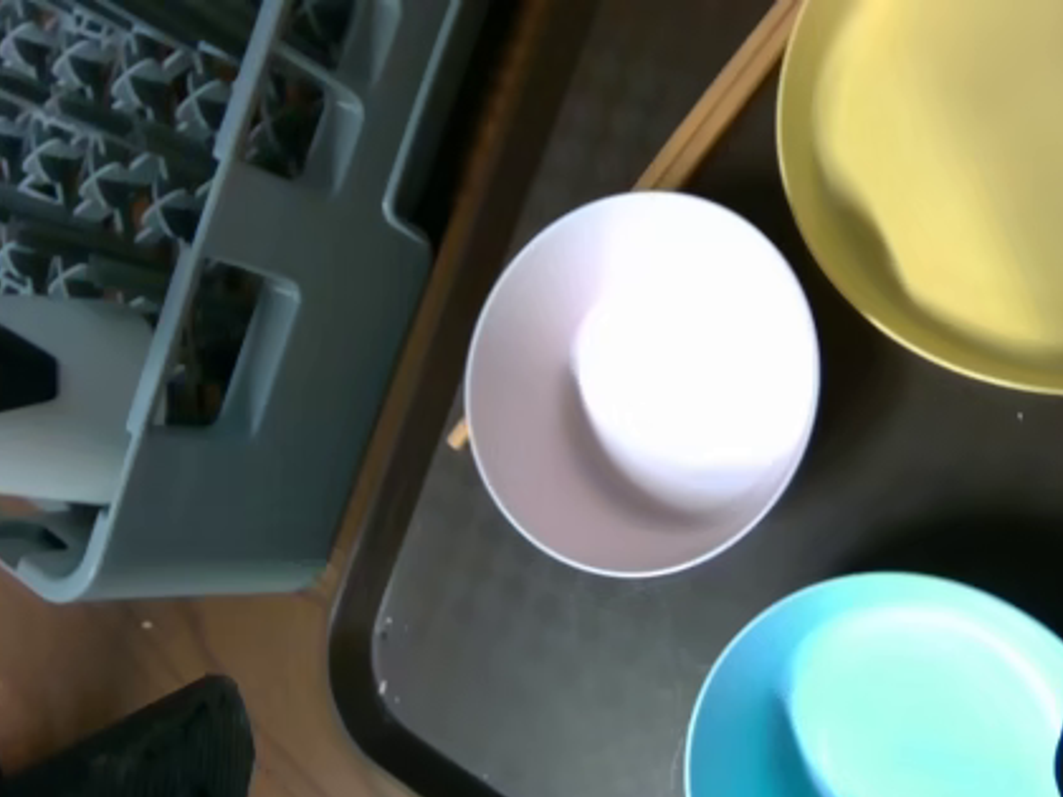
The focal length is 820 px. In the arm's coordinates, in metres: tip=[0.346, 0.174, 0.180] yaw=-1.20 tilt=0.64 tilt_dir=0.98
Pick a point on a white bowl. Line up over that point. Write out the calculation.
White bowl: pixel (641, 375)
Spot straight below the gripper: (862, 614)
Error right in the image ≈ -0.082 m
Error up in the image ≈ 0.080 m
Image right, in the arm's axes = (cos(yaw), sin(yaw)) = (cos(-1.20), sin(-1.20)) = (0.362, -0.932)
Image up, in the arm's axes = (-sin(yaw), cos(yaw)) = (0.932, 0.362)
Move = error right × image right + error up × image up = -0.082 × (0.362, -0.932) + 0.080 × (0.932, 0.362) = (0.045, 0.105) m
Target = tip + move = (0.346, 0.174) + (0.045, 0.105) = (0.391, 0.279) m
Distance to move = √(0.045² + 0.105²) = 0.114 m
Lined up before the move (within 0.02 m)? 0.114 ≥ 0.02, so no
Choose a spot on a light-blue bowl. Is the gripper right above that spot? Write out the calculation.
Light-blue bowl: pixel (884, 699)
Spot straight below the gripper: (862, 614)
Error right in the image ≈ 0.004 m
Error up in the image ≈ -0.028 m
Image right, in the arm's axes = (cos(yaw), sin(yaw)) = (cos(-1.20), sin(-1.20)) = (0.362, -0.932)
Image up, in the arm's axes = (-sin(yaw), cos(yaw)) = (0.932, 0.362)
Move = error right × image right + error up × image up = 0.004 × (0.362, -0.932) + (-0.028) × (0.932, 0.362) = (-0.025, -0.014) m
Target = tip + move = (0.346, 0.174) + (-0.025, -0.014) = (0.321, 0.160) m
Distance to move = √((-0.025)² + (-0.014)²) = 0.029 m
Lined up (within 0.02 m)? 0.029 ≥ 0.02, so no
